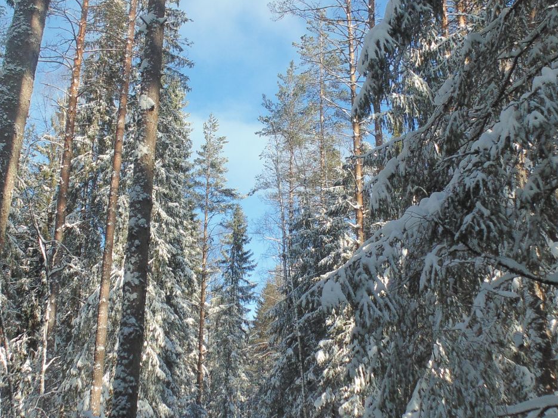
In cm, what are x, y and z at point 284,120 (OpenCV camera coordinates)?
(17, -368, 2077)

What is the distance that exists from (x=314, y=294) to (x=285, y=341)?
43.3ft

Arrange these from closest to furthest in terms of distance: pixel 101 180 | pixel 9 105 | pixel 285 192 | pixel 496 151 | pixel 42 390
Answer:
1. pixel 496 151
2. pixel 9 105
3. pixel 42 390
4. pixel 101 180
5. pixel 285 192

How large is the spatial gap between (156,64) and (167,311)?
382 inches

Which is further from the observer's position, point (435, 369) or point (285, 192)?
point (285, 192)

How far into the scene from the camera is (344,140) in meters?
16.2

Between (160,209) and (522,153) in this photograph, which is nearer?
(522,153)

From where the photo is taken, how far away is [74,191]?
14167 mm

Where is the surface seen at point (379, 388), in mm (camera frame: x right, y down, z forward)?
(1030, 1876, 5022)

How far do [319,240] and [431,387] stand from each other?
45.4 feet

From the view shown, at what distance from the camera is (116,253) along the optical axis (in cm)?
1295

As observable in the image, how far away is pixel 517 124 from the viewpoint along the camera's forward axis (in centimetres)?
390

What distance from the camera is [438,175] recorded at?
5.50 metres

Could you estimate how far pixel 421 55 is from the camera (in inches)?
253

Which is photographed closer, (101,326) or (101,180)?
(101,326)

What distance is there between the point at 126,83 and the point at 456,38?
7986 millimetres

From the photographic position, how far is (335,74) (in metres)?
12.7

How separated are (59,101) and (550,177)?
48.7ft

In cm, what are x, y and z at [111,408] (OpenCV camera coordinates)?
(-168, 201, 462)

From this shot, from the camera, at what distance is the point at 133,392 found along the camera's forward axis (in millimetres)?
4794

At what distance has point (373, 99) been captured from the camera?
18.5 ft

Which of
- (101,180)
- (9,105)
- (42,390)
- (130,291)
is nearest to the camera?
(130,291)

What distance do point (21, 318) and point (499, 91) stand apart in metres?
14.1
